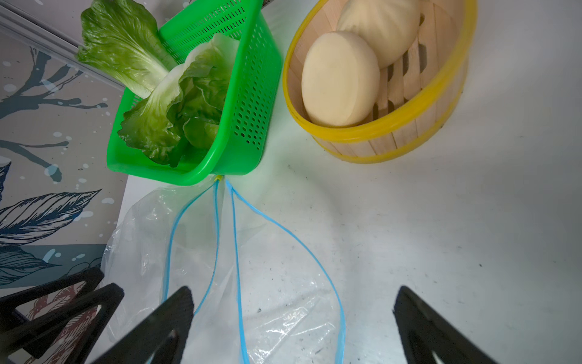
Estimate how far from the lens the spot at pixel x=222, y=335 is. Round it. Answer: Close to 27 cm.
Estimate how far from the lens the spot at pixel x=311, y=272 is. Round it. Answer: Close to 23 cm.
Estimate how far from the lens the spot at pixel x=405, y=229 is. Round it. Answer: Close to 19 cm.
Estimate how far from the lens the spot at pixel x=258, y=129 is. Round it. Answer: Close to 28 cm.
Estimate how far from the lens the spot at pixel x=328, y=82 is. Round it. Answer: Close to 17 cm.
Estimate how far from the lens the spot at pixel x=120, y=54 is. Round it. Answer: Close to 35 cm.
